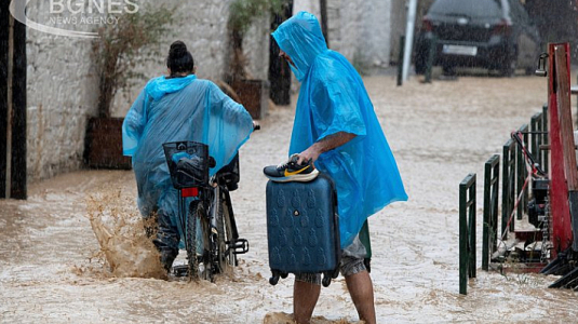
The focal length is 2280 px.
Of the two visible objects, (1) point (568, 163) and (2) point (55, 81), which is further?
(2) point (55, 81)

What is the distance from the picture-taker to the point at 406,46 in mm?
40649

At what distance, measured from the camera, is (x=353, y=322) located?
33.8 feet

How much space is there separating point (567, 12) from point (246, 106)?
24.0m

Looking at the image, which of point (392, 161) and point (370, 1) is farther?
point (370, 1)

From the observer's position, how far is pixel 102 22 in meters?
21.3

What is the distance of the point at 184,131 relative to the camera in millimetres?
12158

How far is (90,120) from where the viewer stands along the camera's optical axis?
837 inches

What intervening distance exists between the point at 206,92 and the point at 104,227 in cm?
99

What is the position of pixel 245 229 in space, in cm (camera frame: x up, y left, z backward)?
(-47, 30, -1595)

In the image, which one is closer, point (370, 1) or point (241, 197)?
point (241, 197)

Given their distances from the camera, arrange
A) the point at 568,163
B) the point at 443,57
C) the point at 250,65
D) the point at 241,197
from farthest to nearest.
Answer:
the point at 443,57 → the point at 250,65 → the point at 241,197 → the point at 568,163

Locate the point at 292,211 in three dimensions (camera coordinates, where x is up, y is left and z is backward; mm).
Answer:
(-206, -14, -9578)

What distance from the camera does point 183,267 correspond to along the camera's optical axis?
12361 millimetres

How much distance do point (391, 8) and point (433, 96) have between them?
10.2 metres

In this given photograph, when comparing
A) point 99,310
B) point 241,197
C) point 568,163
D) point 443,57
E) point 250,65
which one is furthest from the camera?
point 443,57

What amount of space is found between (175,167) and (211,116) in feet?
2.91

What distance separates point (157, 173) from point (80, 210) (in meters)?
4.75

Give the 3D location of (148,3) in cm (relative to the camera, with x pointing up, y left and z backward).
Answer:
(156, 138, -2249)

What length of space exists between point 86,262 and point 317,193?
151 inches

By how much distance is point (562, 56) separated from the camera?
1280cm

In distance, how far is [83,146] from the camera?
21.1 metres

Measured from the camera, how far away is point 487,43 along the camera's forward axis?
39.1 meters
